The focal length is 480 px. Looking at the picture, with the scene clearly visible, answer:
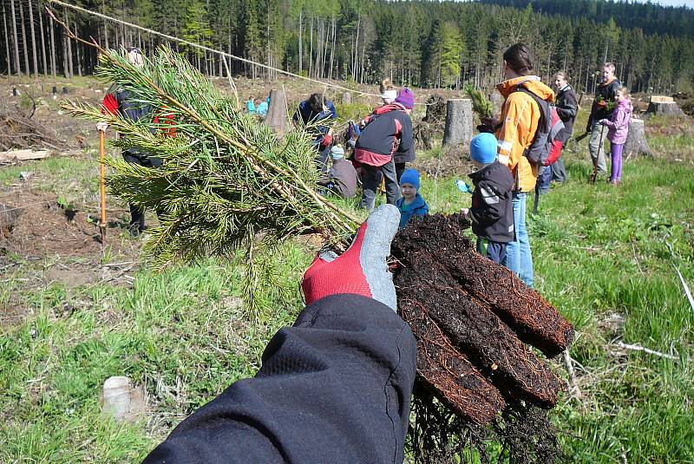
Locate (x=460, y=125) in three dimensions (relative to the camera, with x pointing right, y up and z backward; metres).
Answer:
(2.84, 2.68, -12.10)

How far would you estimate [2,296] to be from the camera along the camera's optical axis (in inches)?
157

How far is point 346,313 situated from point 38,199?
847 centimetres

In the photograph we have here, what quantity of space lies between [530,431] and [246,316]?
261 centimetres

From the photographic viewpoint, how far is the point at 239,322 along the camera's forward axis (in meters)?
3.71

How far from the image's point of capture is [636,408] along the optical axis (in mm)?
2760

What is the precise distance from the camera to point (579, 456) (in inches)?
96.3

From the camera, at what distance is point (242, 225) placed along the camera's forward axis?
6.07 feet

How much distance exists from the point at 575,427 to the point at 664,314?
1.29m

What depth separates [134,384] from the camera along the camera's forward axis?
3.22 metres

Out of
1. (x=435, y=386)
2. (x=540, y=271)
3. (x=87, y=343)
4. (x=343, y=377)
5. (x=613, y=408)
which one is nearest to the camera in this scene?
(x=343, y=377)

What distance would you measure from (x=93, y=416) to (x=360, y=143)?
4.49 m

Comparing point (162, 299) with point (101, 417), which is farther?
point (162, 299)

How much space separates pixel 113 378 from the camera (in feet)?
10.1

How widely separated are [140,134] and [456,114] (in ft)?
36.6

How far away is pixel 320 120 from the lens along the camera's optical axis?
211cm

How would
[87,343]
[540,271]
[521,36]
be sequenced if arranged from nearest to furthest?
[87,343]
[540,271]
[521,36]

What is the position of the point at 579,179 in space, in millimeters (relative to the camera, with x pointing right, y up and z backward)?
(4445, 1010, -9203)

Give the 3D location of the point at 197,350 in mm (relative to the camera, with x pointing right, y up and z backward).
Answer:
(-1060, -842, -3416)

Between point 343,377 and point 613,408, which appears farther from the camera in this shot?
point 613,408

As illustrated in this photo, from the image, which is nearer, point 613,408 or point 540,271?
point 613,408

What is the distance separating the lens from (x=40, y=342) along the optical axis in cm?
339

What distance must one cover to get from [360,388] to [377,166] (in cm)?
559
